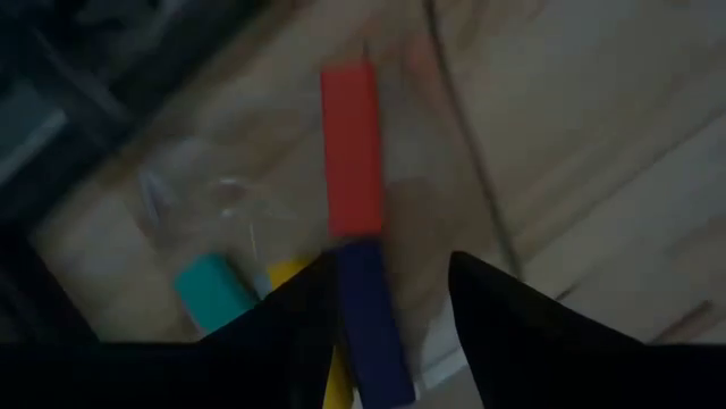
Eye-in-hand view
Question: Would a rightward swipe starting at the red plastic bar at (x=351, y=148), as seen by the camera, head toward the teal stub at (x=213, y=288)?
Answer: No

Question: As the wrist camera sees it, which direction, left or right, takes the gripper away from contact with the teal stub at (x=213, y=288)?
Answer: Right

